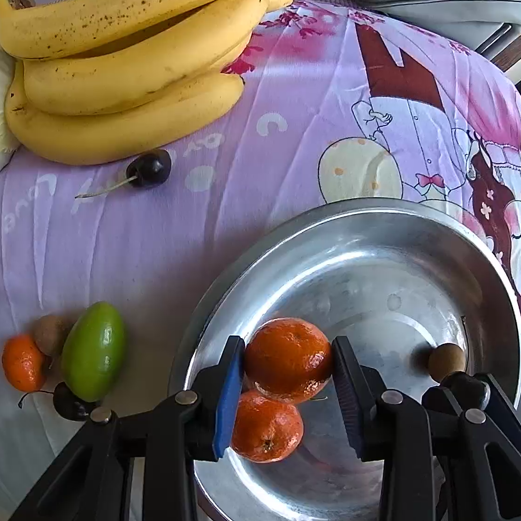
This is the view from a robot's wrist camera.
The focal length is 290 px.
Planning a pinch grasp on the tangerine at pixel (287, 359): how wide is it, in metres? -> Close to 0.035 metres.
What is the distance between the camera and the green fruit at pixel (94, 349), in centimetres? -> It's about 11.4 centimetres away.
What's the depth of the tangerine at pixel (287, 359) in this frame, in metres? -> I'd say 0.104 metres.
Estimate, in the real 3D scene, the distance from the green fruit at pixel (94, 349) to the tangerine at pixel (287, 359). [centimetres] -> 9.5 centimetres or so.
